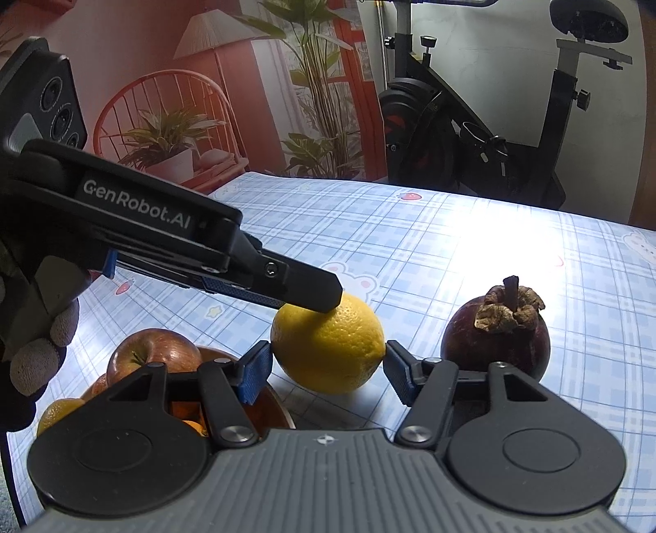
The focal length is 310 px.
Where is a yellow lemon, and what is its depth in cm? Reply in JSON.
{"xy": [331, 352], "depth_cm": 11.9}
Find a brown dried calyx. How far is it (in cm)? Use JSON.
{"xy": [511, 306], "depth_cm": 11.9}
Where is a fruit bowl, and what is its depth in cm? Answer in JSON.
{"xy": [267, 413], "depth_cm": 13.9}
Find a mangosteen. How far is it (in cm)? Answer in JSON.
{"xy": [502, 324], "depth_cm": 11.3}
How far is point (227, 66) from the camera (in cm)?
66.9
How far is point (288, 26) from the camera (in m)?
0.679
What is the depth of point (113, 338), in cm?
25.5
